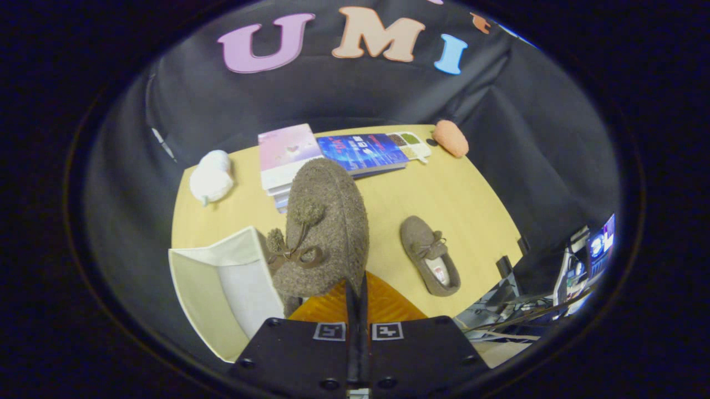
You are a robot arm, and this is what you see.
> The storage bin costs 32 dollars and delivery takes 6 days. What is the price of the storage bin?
The storage bin costs 32 dollars.
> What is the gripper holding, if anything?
It is holding a brown fuzzy shoe with a bow.
> Of the white plush toy located at 211,177 and the tabletop located at 444,194, which one is farther from the camera?
the tabletop
> Less than 110 centimetres from the camera: is that where the surface at 270,100 is?
yes
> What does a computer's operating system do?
It manages the hardware and lets other programs run.
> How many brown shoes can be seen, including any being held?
Two
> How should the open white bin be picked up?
Grip it by one of its thin side walls and lift it gently so it stays level.
> Tell me the distance from the viewpoint to the spot located at 383,305.
8.9 centimetres
